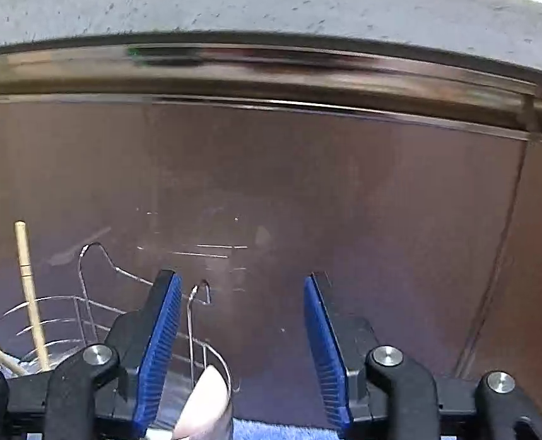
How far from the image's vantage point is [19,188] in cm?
25.0

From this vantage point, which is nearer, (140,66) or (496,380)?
(496,380)

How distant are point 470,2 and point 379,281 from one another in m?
0.177

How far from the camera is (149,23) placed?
190 mm

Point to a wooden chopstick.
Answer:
(31,295)

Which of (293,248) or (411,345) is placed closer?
(293,248)

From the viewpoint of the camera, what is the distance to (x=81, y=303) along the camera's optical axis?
282mm

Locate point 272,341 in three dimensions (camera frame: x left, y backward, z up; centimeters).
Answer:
(-0.2, -27.1, -8.8)

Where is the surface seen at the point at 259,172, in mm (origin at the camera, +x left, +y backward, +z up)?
(7, -225, 28)

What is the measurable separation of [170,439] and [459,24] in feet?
0.818

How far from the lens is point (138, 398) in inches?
2.79

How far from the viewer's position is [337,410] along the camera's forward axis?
0.243 ft

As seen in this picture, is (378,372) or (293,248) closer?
(378,372)

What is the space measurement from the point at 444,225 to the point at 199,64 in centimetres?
17.6

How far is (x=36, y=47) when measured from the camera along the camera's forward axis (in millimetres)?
205

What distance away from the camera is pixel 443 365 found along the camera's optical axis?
26.7 cm

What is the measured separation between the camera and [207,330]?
0.273 meters

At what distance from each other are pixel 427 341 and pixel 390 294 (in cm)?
5.5
